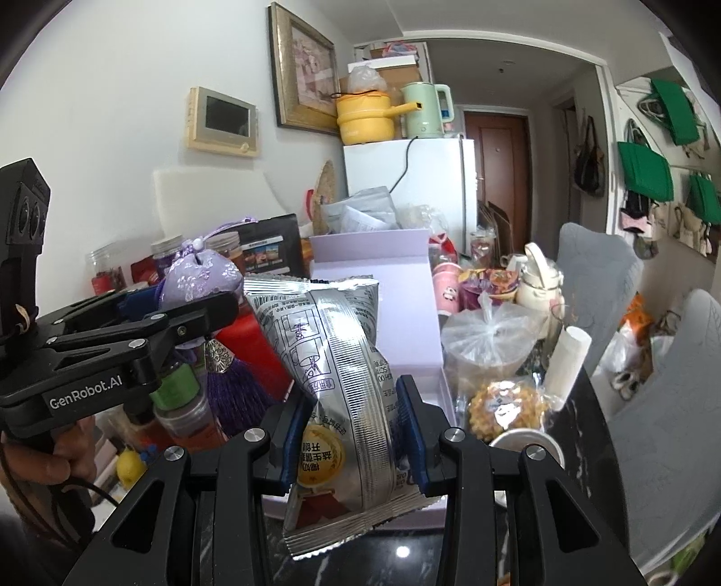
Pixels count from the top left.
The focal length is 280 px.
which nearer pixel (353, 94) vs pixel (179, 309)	Pixel (179, 309).
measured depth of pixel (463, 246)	100.3 cm.
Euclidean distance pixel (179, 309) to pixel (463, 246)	105.0 cm.
